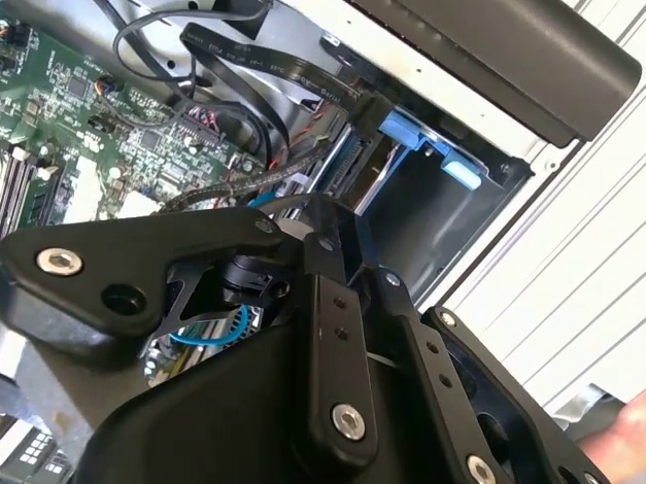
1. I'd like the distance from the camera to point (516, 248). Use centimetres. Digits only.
35.2
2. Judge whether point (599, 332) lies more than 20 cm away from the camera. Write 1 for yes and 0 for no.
1
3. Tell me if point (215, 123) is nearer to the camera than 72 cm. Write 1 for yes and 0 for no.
1
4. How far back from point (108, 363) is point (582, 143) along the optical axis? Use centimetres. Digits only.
7.9
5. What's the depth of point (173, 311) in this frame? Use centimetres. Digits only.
9.3
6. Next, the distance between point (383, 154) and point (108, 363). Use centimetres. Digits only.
13.2
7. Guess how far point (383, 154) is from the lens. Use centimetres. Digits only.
17.0
